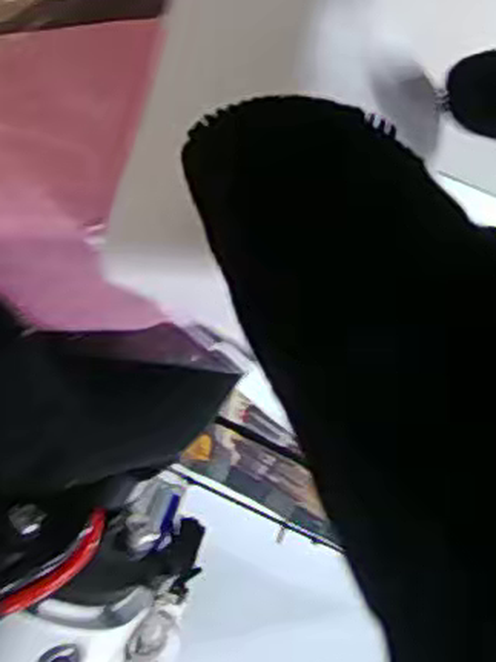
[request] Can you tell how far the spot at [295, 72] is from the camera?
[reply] 12.2 cm.
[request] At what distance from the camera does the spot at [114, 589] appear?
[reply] 24.4 cm.
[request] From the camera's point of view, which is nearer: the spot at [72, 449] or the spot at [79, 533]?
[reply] The spot at [72, 449].
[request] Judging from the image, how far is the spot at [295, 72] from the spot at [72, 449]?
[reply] 9.7 cm.
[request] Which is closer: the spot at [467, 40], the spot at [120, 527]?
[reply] The spot at [120, 527].
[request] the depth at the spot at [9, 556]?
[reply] 22.9 cm.
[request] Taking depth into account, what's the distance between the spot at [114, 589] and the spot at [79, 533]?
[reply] 2.1 cm.
